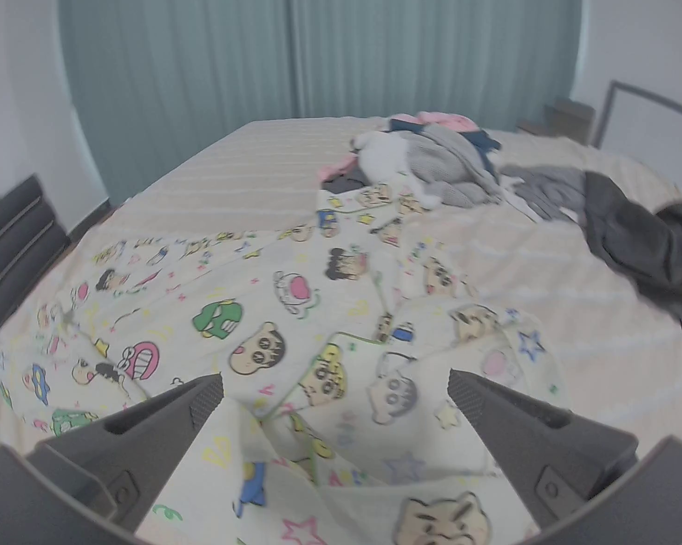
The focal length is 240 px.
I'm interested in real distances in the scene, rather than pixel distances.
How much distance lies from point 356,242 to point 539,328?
0.689 ft

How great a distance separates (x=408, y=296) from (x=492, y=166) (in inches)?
13.77

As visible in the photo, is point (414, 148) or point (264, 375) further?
point (414, 148)

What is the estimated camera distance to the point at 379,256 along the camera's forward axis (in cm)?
24.5

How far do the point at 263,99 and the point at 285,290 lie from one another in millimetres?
1302

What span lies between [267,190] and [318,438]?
0.417m

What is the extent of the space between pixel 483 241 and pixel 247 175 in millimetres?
491

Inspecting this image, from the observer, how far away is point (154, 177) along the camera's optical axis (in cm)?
133.9

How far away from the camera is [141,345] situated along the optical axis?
19.0 cm

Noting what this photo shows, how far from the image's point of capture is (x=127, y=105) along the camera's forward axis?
0.949 m

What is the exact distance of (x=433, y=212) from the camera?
0.356m

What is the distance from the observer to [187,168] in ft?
1.952

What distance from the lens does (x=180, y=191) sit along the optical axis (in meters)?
0.469

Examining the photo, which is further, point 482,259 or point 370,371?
point 482,259

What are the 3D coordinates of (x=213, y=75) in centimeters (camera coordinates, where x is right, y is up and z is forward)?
(-68.2, 105.3, 94.6)

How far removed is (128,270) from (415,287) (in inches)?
15.36

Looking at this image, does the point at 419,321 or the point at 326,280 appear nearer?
the point at 419,321

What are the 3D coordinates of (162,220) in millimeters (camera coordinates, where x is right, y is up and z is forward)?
(-336, 94, 378)

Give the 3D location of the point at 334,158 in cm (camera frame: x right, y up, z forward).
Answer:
(-1.5, 28.1, 55.7)

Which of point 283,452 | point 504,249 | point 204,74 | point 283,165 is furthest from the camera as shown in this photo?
point 204,74

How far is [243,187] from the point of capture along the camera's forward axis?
45.1 cm

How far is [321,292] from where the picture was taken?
0.810 ft

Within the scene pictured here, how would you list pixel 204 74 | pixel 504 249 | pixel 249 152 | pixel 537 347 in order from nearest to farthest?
pixel 537 347, pixel 504 249, pixel 249 152, pixel 204 74
